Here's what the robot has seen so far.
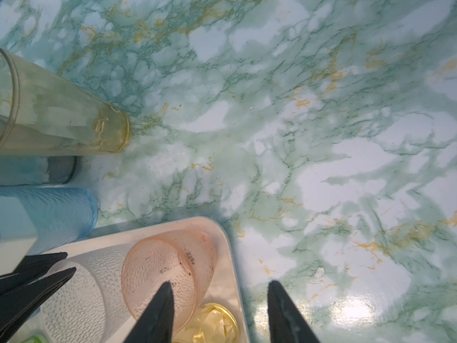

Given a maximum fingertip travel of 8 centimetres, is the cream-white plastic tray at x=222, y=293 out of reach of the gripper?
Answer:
Yes.
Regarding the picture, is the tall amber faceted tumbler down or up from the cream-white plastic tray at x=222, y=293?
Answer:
up
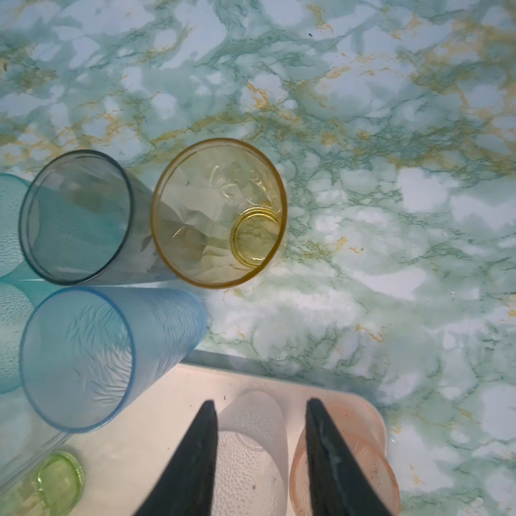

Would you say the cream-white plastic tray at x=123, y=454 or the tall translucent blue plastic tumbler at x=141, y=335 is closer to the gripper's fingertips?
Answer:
tall translucent blue plastic tumbler
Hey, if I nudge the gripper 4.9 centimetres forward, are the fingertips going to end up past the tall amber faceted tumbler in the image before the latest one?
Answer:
No.
